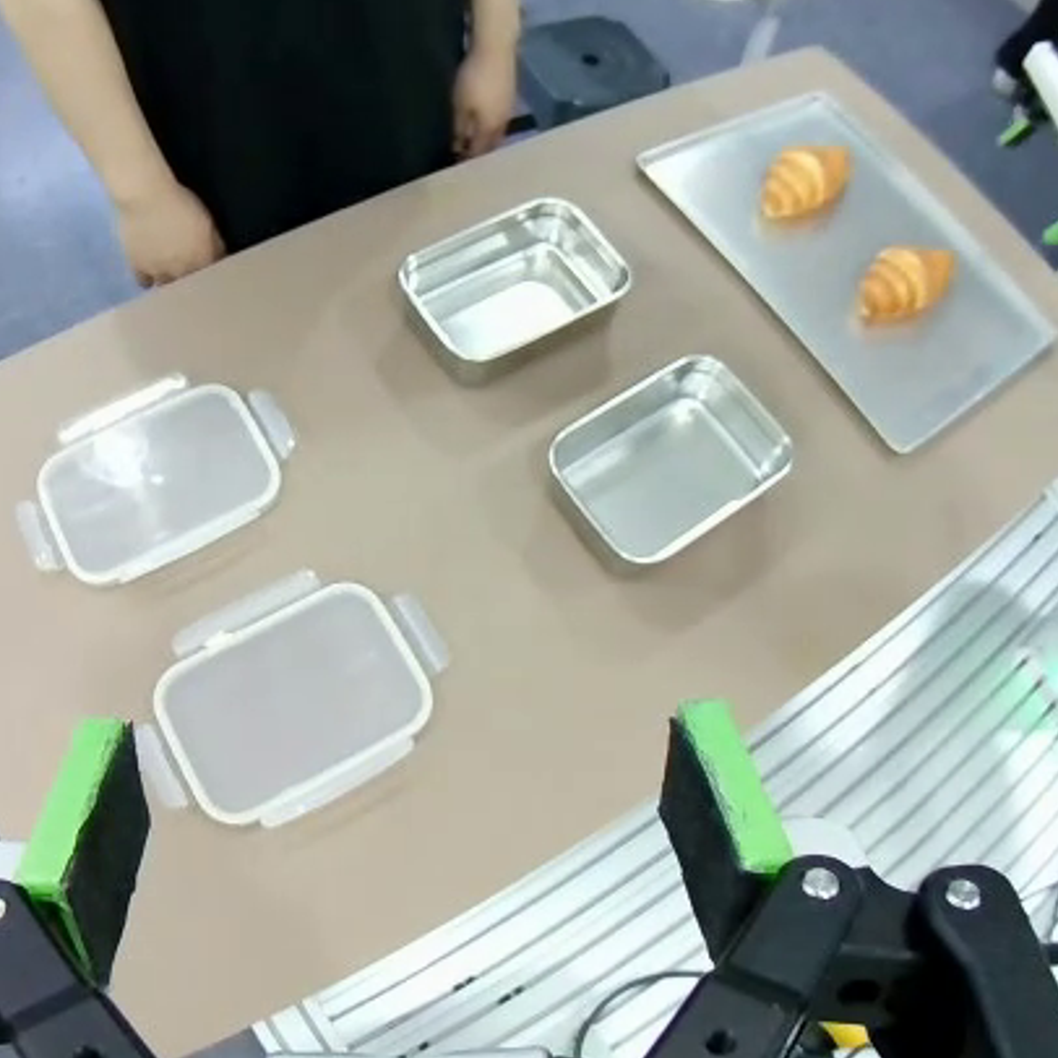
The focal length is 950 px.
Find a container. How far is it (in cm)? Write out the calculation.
Location: (165, 470)
Edges: (26, 541), (282, 412)
Apparent size = sqrt((282 - 26)^2 + (541 - 412)^2) = 287 px
Actual size ≈ 23.9 cm
Distance = focal length * actual size / apparent size = 950 * 23.9 / 287 = 79.1 cm
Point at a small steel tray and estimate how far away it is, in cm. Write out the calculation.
Location: (686, 446)
Edges: (622, 395), (713, 526)
Apparent size = sqrt((713 - 622)^2 + (526 - 395)^2) = 160 px
Actual size ≈ 13.1 cm
Distance = focal length * actual size / apparent size = 950 * 13.1 / 160 = 77.8 cm
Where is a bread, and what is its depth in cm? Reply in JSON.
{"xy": [809, 178], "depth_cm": 88.0}
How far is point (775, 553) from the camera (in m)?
0.737
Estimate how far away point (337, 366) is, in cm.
81.1
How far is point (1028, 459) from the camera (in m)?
0.783
